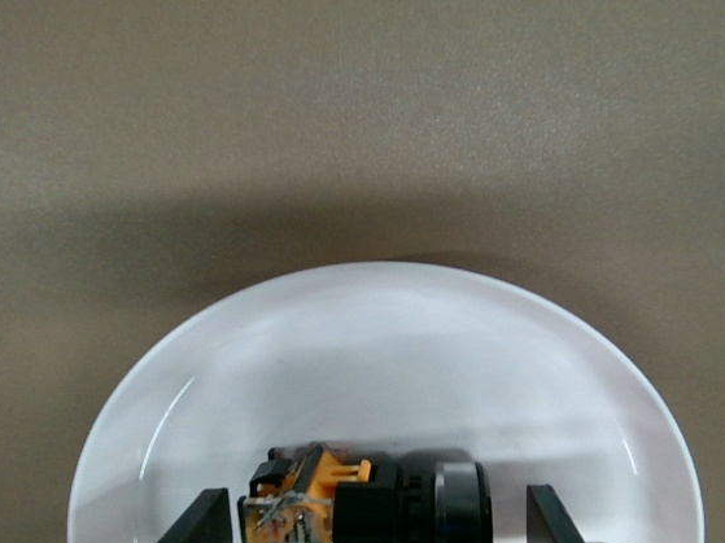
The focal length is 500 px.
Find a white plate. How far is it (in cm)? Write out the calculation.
Pixel: (392, 357)
Edges: (95, 422), (675, 425)
Size in pixels = √((675 - 95)² + (425 - 422)²) = 580 px
Actual size ≈ 16.0 cm
Depth = focal length × actual size / size in pixels = 500 × 16.0 / 580 = 13.8 cm
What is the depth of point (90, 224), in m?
0.140
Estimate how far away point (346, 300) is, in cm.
14.0
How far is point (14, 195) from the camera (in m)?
0.138
